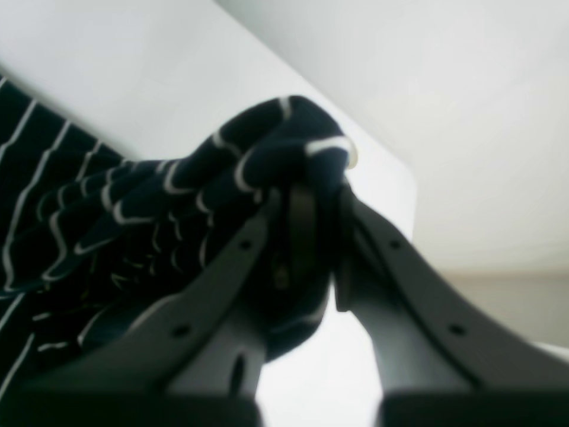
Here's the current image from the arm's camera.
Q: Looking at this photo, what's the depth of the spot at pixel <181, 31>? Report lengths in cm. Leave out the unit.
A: 42.8
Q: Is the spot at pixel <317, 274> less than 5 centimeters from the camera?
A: no
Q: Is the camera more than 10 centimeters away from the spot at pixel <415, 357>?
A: no
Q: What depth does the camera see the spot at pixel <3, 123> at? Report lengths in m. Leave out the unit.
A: 0.312
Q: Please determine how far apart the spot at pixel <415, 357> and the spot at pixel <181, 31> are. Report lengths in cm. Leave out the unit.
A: 47.5
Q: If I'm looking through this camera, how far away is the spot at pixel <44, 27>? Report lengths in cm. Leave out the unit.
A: 33.9
